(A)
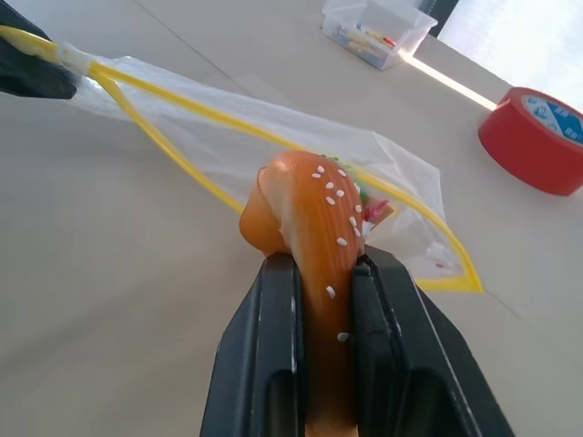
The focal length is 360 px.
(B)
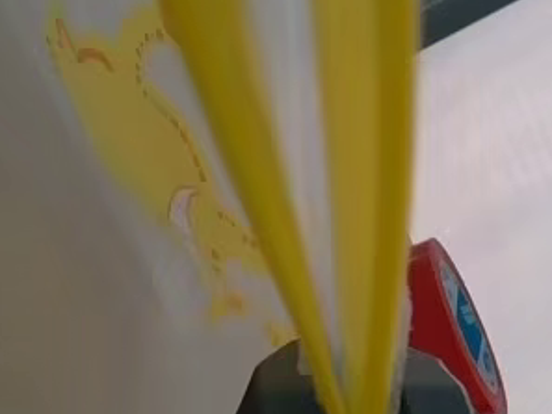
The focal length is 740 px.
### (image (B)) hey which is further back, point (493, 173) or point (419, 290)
Point (493, 173) is further.

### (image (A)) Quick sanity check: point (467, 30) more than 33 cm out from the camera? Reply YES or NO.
YES

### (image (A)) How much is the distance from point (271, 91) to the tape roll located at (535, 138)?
Roughly 23.3 cm.

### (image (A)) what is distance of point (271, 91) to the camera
Somewhere near 29.4 cm.

